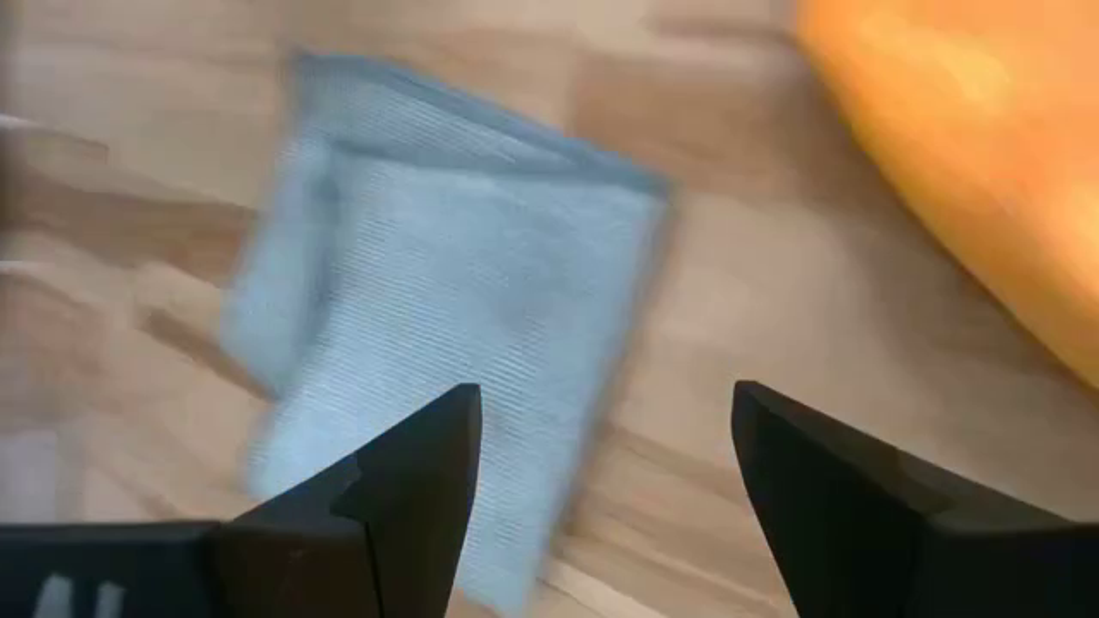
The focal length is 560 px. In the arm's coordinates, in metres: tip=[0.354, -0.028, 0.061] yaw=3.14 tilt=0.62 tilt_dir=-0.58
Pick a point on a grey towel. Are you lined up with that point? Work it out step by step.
Grey towel: pixel (449, 256)
Where the gripper would land if lowered vertically: (713, 365)
Error right in the picture ≈ -0.099 m
Error up in the picture ≈ 0.036 m
Picture right, in the arm's axes = (cos(yaw), sin(yaw)) = (cos(3.14), sin(3.14)) = (-1.000, 0.002)
Picture up, in the arm's axes = (-sin(yaw), cos(yaw)) = (-0.002, -1.000)
Move = error right · picture right + error up · picture up = -0.099 · (-1.000, 0.002) + 0.036 · (-0.002, -1.000) = (0.099, -0.036) m
Goal = tip + move = (0.354, -0.028) + (0.099, -0.036) = (0.453, -0.064) m
Distance to move = √(0.099² + (-0.036)²) = 0.105 m
Lined up (within 0.02 m)? 0.105 ≥ 0.02, so no
